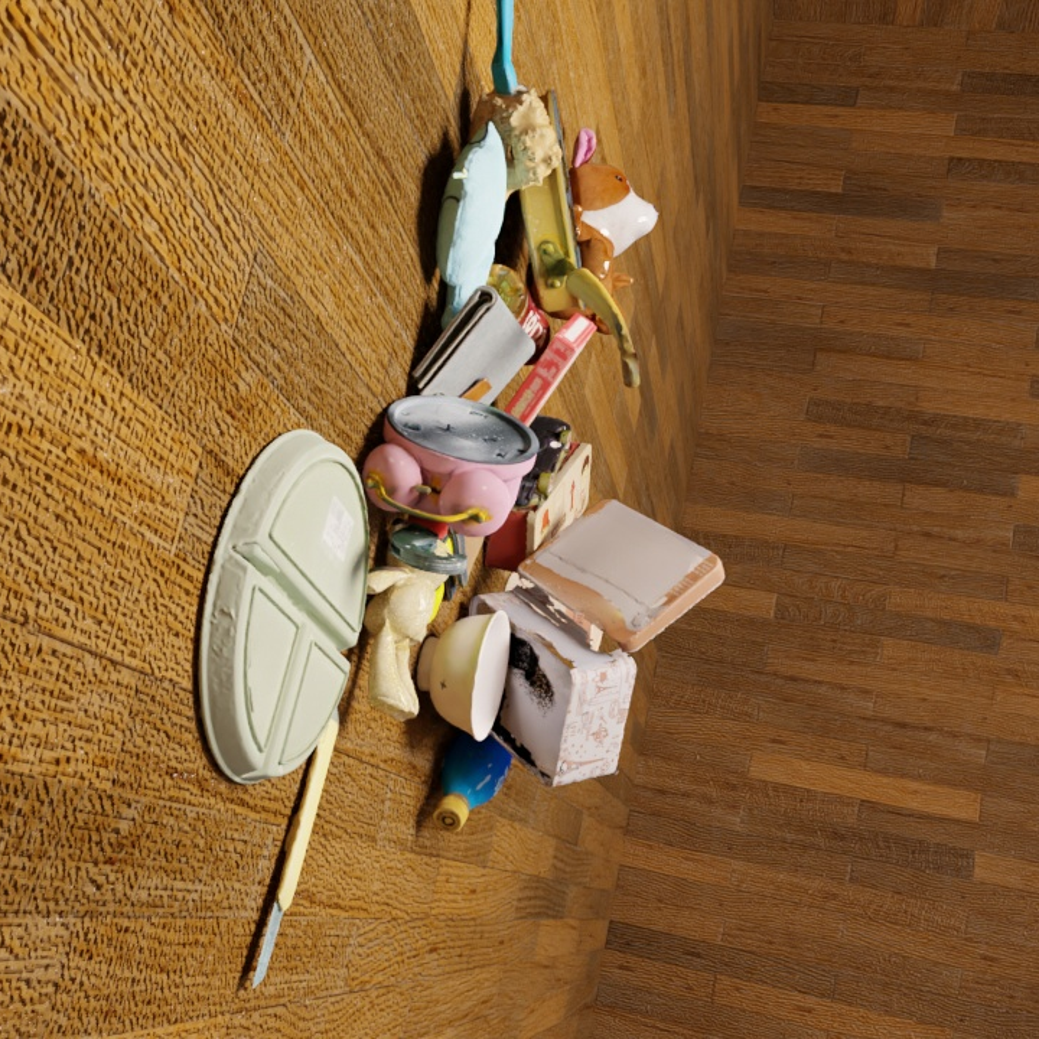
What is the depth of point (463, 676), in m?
1.17
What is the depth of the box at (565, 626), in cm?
126.9
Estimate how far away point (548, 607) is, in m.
1.46
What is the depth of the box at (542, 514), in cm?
139.8
